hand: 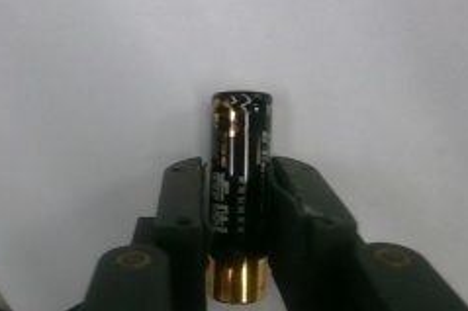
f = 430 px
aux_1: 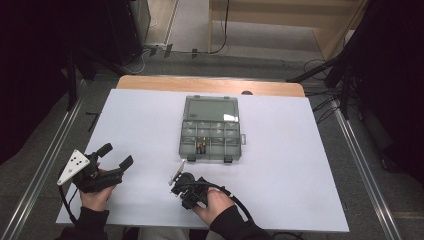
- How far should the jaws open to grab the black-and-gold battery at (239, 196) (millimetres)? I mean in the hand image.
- About 12 mm.
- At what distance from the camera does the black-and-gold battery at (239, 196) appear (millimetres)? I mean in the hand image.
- About 90 mm.
